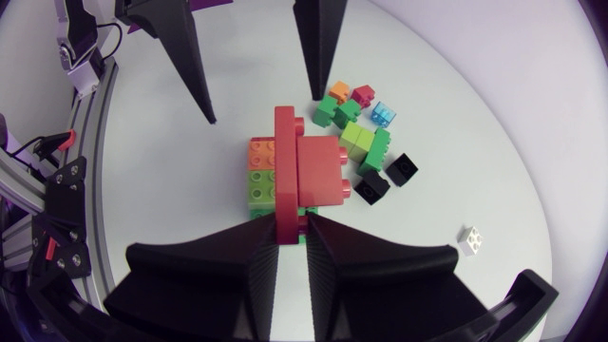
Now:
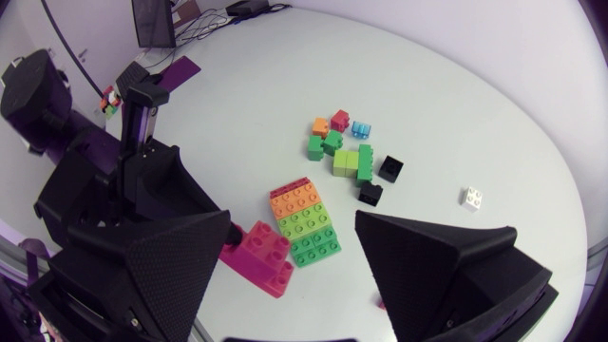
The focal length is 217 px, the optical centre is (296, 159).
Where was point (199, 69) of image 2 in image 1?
[230, 1]
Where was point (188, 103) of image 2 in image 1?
[205, 24]
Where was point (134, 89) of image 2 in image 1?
moved
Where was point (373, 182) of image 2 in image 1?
[381, 175]
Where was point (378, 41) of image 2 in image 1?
[423, 49]
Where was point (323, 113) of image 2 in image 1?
[347, 80]
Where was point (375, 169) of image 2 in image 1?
[385, 163]
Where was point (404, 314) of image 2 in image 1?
on the gripper
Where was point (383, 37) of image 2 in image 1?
[428, 48]
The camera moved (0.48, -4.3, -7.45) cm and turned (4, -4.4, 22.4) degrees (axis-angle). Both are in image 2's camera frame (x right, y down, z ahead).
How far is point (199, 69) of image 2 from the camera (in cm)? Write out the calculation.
Match in image 1: (230, 1)
Lens distortion: too large to triangulate
Depth ≈ 63.8 cm
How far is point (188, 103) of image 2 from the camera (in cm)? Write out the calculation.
Match in image 1: (205, 24)
Lens distortion: too large to triangulate
Depth ≈ 54.0 cm
